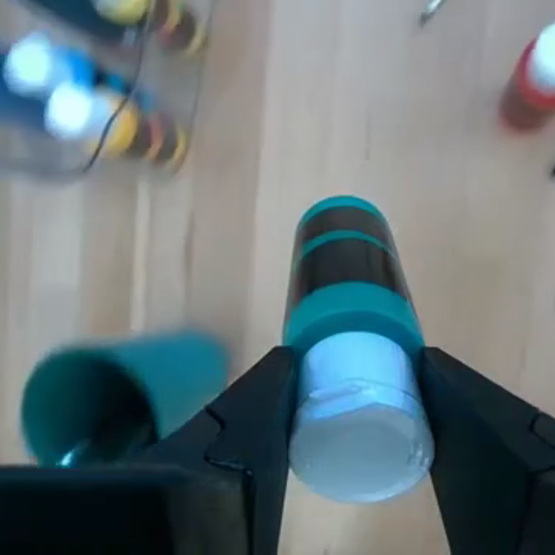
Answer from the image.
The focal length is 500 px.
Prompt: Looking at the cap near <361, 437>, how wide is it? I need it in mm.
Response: 23 millimeters

